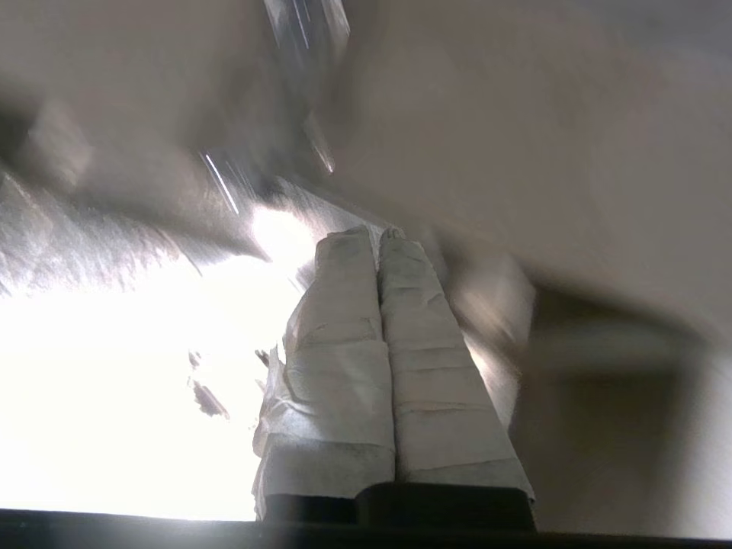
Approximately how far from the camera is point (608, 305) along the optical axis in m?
0.288

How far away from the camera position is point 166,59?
255 millimetres

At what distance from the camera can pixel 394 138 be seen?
27.6 cm

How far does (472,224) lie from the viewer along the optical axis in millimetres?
275

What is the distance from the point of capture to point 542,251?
0.278 m

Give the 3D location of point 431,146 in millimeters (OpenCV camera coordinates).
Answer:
(35, -71, 277)

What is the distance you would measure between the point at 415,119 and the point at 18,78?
0.708ft

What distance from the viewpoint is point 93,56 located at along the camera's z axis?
0.249m

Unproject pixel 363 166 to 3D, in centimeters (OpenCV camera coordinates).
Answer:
(-0.2, -6.0, 27.6)

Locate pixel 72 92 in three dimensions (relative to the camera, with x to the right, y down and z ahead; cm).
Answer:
(-15.9, -9.9, 25.2)

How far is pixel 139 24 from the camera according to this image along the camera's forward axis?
0.829 ft

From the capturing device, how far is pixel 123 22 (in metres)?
0.254

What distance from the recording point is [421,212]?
27.4cm
